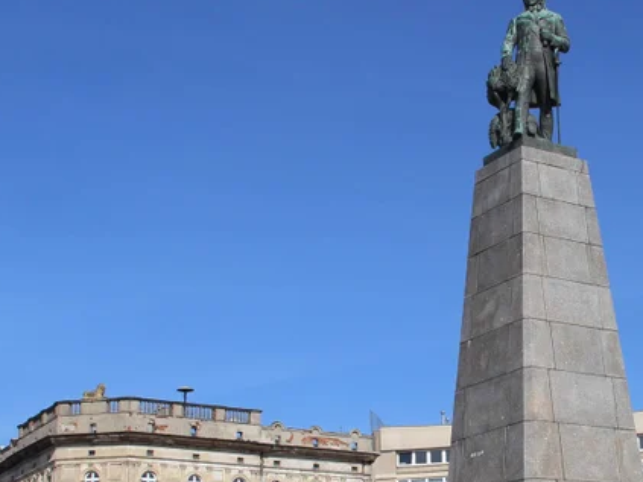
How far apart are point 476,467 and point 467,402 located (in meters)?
0.97

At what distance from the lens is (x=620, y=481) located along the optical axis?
58.5ft

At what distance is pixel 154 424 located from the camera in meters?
69.0

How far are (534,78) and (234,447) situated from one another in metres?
52.5

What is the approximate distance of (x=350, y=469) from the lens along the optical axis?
7347cm

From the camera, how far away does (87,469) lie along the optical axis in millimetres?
68019

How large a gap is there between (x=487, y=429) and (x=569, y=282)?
225cm

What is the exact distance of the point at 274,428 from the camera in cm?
7281

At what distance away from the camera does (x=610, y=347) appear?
61.2 feet

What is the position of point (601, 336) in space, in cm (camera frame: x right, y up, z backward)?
(369, -126, -1865)

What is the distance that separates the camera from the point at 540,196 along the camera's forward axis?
19077mm

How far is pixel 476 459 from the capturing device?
18.4 m

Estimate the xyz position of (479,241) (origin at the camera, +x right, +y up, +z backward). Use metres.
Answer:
(2.18, 0.00, -19.75)

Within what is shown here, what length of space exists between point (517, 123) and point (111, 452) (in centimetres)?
5126

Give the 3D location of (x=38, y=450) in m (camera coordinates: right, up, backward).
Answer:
(-13.53, -10.15, -70.58)

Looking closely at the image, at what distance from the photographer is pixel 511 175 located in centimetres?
1934
